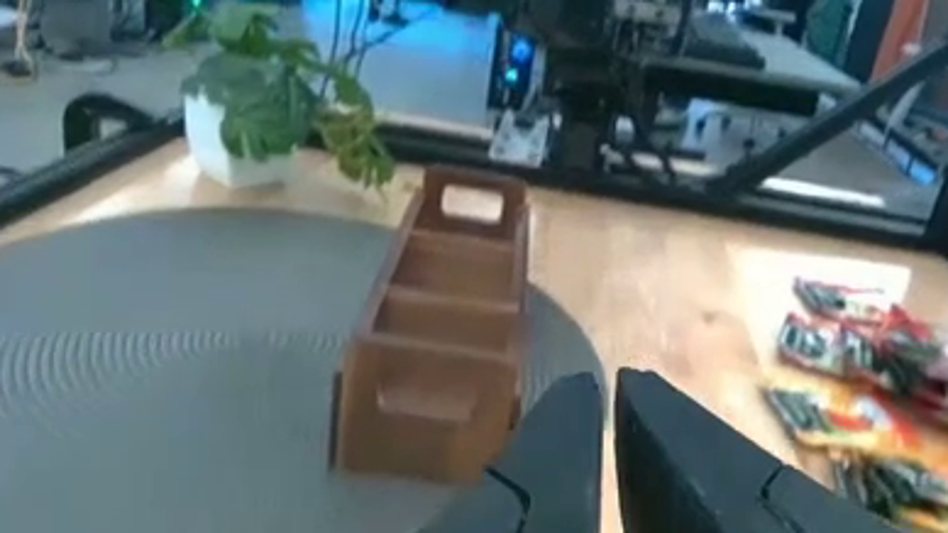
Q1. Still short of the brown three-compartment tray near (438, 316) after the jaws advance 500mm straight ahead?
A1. No

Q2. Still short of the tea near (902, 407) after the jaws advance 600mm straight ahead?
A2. No

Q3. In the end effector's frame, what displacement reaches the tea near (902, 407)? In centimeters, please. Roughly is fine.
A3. Right 21cm, down 19cm, forward 31cm

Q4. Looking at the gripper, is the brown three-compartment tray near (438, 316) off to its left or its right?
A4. Left

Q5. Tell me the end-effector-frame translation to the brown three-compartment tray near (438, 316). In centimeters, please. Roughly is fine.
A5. Left 5cm, down 10cm, forward 25cm

